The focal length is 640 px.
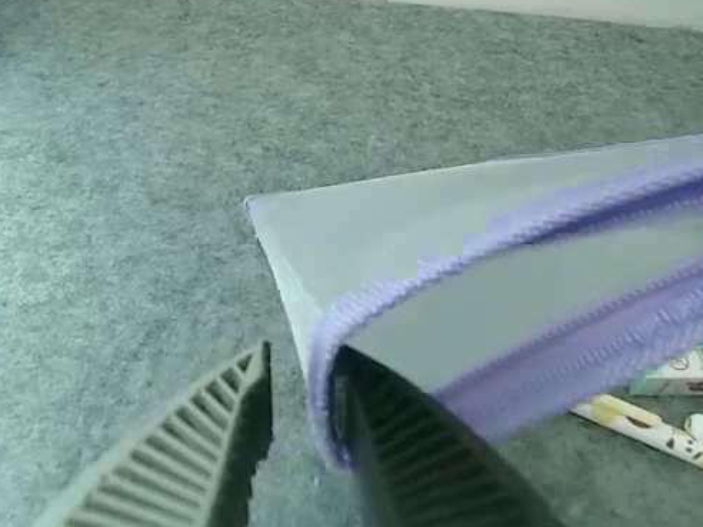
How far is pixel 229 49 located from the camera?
1.347 ft

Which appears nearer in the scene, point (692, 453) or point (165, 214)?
point (692, 453)

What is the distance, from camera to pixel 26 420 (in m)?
0.25

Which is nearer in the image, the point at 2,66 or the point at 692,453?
the point at 692,453

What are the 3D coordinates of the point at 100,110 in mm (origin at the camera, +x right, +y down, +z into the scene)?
(-143, -87, 363)

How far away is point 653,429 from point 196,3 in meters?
0.38

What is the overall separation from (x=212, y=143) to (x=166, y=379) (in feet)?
0.48

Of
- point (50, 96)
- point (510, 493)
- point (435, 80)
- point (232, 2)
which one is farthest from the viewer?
point (232, 2)

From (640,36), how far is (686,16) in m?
0.05

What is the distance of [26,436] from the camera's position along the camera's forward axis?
243mm

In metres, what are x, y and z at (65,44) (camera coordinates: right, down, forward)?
(-0.180, -0.137, 0.398)

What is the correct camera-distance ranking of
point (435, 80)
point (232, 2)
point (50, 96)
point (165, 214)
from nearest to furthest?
point (165, 214)
point (50, 96)
point (435, 80)
point (232, 2)

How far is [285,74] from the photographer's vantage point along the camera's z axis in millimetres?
399

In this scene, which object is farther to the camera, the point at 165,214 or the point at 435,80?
the point at 435,80

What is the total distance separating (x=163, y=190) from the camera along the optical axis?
1.077ft

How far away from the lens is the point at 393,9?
1.499ft

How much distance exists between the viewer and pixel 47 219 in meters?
0.31

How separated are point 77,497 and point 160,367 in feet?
0.60

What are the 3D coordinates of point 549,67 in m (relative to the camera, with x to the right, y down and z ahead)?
(0.129, -0.128, 0.427)

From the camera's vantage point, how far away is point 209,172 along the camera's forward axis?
1.113 ft

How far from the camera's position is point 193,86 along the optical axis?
1.259ft

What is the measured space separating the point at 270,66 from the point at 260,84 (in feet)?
0.07

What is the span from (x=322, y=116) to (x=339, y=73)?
0.144ft
